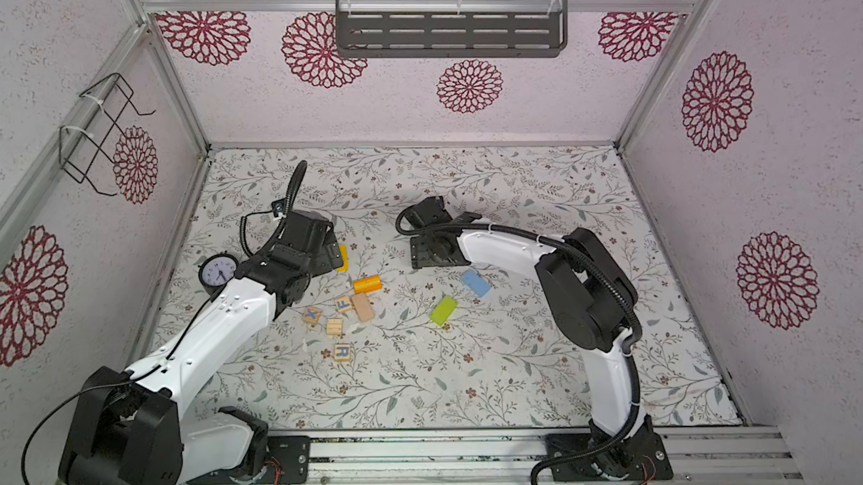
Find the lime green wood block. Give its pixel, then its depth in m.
(440, 315), 0.920 m
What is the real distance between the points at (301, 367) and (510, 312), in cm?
43.9
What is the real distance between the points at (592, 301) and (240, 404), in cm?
64.6
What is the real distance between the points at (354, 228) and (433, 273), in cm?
22.0
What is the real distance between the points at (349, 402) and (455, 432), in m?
0.200
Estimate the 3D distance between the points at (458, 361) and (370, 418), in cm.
19.7
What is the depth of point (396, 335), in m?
0.899
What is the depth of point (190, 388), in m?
0.456
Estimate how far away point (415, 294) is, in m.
0.958
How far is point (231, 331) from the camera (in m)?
0.512
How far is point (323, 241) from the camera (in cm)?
69.8
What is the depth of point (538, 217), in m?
1.088
